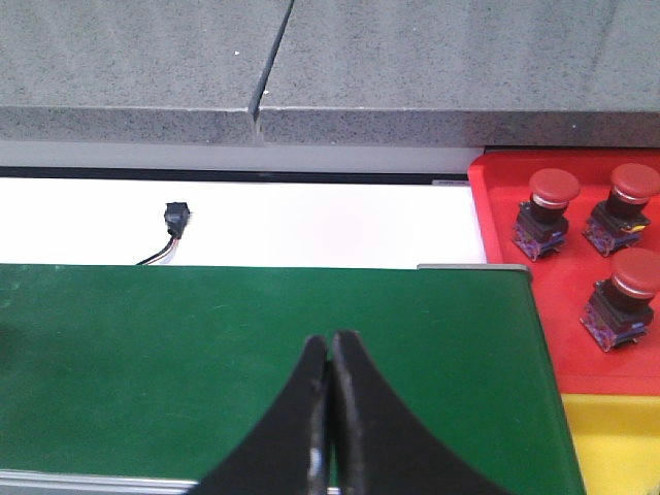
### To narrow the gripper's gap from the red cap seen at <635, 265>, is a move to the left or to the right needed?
right

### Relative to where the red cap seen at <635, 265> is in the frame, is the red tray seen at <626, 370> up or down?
down

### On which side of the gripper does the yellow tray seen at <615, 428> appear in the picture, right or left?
right

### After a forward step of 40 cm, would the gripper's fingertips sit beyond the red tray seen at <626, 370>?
yes

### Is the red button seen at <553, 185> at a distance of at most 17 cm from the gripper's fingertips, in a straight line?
no

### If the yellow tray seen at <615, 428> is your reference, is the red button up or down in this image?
up

